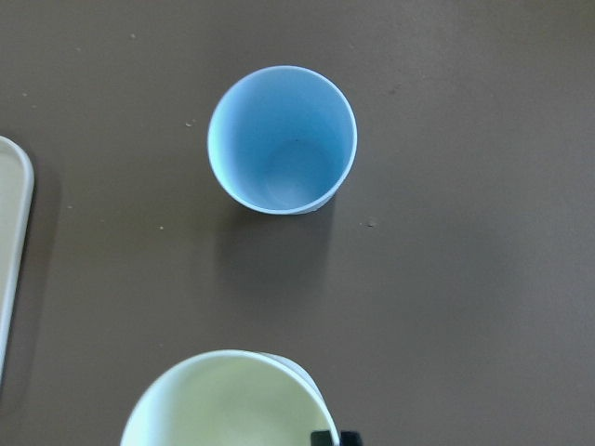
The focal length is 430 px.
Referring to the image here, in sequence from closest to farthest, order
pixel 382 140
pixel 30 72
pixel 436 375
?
pixel 436 375 < pixel 382 140 < pixel 30 72

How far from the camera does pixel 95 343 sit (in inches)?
11.83

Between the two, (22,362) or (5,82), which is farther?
(5,82)

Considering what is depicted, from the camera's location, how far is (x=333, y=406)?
278 mm

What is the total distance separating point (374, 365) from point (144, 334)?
157 millimetres

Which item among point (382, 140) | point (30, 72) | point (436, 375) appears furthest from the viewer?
point (30, 72)

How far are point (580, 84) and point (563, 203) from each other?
0.268 ft

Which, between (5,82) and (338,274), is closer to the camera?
(338,274)

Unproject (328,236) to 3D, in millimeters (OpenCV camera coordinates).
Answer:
(20, 10, 291)

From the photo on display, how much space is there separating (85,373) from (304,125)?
227 millimetres

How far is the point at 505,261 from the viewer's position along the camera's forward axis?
27.7cm

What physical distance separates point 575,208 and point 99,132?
334 millimetres

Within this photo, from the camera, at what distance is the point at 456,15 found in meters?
0.299

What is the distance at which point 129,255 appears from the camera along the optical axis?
1.001 feet

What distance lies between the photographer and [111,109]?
0.320 meters

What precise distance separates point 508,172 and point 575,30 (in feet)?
0.358

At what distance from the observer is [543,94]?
0.287 metres

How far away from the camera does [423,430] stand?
0.271 metres

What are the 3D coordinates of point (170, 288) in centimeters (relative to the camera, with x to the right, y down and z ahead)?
(-8.9, 4.7, 29.9)

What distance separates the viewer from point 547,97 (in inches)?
11.27

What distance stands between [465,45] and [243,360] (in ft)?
0.829

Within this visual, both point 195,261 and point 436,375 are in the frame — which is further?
point 195,261

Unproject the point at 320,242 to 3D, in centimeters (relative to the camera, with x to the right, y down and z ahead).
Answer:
(1.5, 1.4, 29.1)
